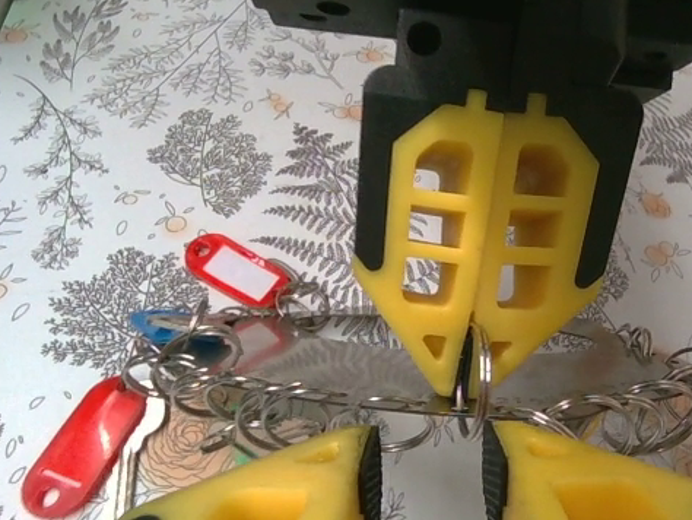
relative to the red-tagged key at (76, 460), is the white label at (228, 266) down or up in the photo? Up
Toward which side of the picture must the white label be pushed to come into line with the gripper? Right
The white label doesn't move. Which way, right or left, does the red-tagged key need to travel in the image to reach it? Right
